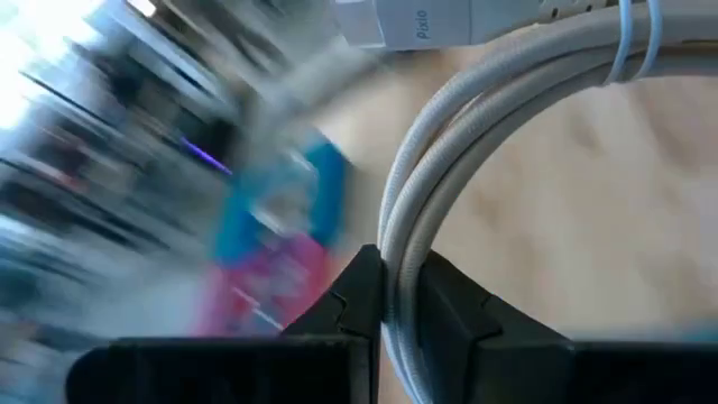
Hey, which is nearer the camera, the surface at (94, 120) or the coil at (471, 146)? coil at (471, 146)
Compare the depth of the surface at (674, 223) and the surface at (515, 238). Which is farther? surface at (515, 238)
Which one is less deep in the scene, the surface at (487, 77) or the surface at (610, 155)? surface at (487, 77)
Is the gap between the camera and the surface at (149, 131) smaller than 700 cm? Yes
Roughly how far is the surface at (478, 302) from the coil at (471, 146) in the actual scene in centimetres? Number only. 3.5
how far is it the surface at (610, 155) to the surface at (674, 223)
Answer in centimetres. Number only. 8.3
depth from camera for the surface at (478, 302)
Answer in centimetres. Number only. 7.0
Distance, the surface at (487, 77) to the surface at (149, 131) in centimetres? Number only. 346.3
